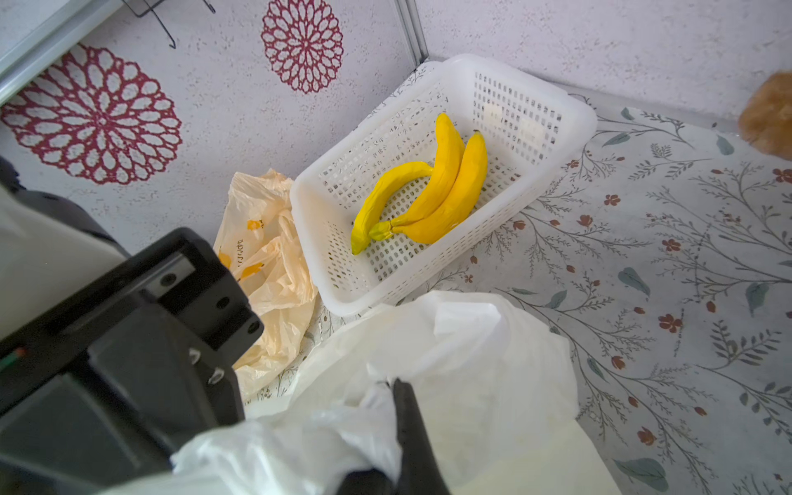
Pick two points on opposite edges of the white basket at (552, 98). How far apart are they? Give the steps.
Real size ≈ 35.6 cm
Edge pixels: (307, 264), (545, 81)
Apparent size = √((545 - 307)² + (264 - 81)²) = 300 px
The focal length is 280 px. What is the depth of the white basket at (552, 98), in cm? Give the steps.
Depth = focal length × real size / apparent size = 280 × 35.6 / 300 = 33.2 cm
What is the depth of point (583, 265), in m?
0.32
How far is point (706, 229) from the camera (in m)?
0.29
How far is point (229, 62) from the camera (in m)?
0.52
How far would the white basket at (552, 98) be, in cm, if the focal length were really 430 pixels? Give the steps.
Depth = focal length × real size / apparent size = 430 × 35.6 / 300 = 51.0 cm
